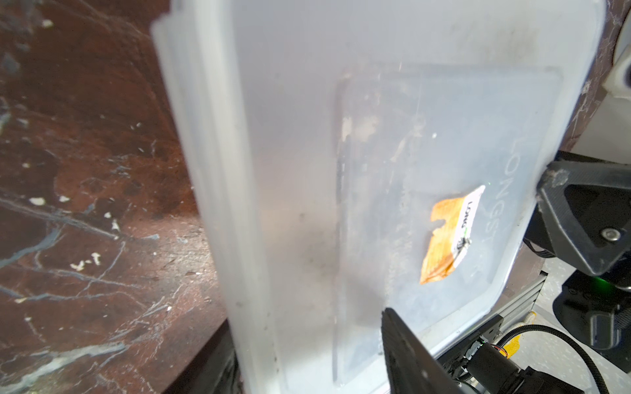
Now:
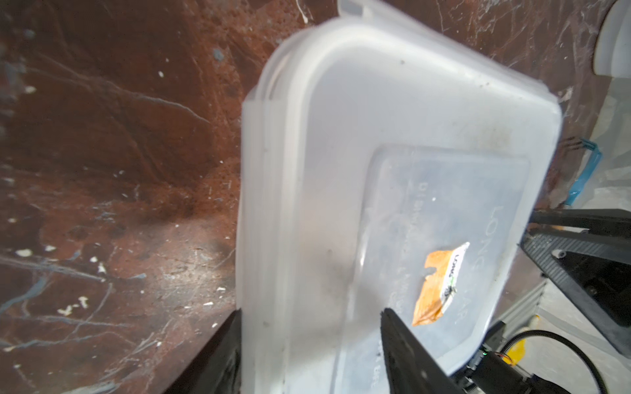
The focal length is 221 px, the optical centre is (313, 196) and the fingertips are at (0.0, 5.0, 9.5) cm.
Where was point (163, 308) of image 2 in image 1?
[175, 272]
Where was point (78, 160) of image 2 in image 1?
[95, 107]
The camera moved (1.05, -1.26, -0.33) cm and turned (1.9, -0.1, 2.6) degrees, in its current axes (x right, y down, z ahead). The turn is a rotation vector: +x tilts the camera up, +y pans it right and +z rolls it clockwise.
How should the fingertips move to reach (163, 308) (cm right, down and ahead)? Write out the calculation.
Same point in image 1: (175, 272)
Lens distortion: small, but non-square pixels can throw off triangulation
Depth ≈ 12.9 cm
Right of the camera ≈ -8.8 cm
Down from the camera ≈ 6.2 cm
From the fingertips = (right, down, depth) - fingertips = (-8.8, 6.2, 12.9) - (0.0, 5.0, 9.5) = (-8.8, 1.2, 3.4) cm
Would closing now pinch that exact spot? no
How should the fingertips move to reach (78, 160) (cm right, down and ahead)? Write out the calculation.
Same point in image 1: (95, 107)
Lens distortion: small, but non-square pixels can throw off triangulation
Depth ≈ 9.5 cm
Right of the camera = (x - centre x) · depth / focal length = (78 - 313) · 9.5 / 221 = -10.1 cm
Down from the camera = (y - centre y) · depth / focal length = (160 - 196) · 9.5 / 221 = -1.5 cm
From the fingertips = (right, down, depth) - fingertips = (-10.1, -1.5, 9.5) - (0.0, 5.0, 9.5) = (-10.1, -6.5, 0.0) cm
Would closing now pinch that exact spot? no
